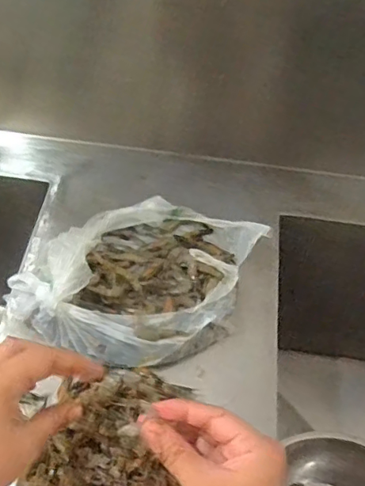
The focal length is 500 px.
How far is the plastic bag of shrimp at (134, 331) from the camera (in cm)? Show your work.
Opposite edges: (0, 341), (268, 229)
Actual size ≈ 27.6 cm
Size in pixels = √((268 − 0)² + (341 − 229)²) = 290 px
Distance from the camera = focal length × actual size / size in pixels = 500 × 27.6 / 290 = 47.6 cm
